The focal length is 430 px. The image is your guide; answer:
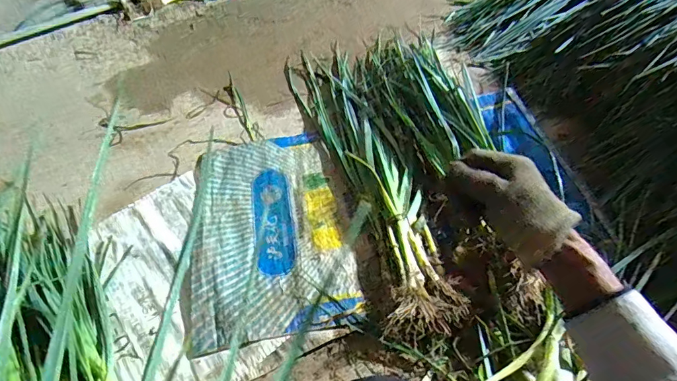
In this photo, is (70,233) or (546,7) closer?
(70,233)

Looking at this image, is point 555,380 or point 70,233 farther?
point 70,233

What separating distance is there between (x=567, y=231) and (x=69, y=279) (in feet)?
3.16

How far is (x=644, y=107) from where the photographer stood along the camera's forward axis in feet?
3.47

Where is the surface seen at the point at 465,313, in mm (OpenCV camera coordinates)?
(232, 225, 791)

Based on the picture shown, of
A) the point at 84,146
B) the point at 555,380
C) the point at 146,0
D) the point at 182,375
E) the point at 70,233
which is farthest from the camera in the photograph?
the point at 146,0

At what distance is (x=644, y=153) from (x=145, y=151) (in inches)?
53.44

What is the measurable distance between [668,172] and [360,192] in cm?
80.3

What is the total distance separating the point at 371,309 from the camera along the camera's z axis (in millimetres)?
834

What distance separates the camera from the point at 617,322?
336 mm

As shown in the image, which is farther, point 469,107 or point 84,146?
point 84,146

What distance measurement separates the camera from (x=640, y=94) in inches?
41.25

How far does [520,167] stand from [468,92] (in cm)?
97.5

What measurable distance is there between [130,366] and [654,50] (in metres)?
1.34

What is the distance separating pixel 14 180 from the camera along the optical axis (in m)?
1.22

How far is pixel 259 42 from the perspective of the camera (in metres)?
1.61

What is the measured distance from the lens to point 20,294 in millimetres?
889

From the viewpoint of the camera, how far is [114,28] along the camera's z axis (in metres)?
1.75

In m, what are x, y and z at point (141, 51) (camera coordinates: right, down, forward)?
(-0.742, -0.525, 1.639)

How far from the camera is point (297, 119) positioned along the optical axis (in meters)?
1.29

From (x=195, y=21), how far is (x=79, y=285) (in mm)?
1219

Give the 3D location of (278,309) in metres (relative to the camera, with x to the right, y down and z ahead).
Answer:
(-0.118, 0.234, 0.853)

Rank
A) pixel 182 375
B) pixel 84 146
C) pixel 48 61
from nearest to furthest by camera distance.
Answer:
1. pixel 182 375
2. pixel 84 146
3. pixel 48 61
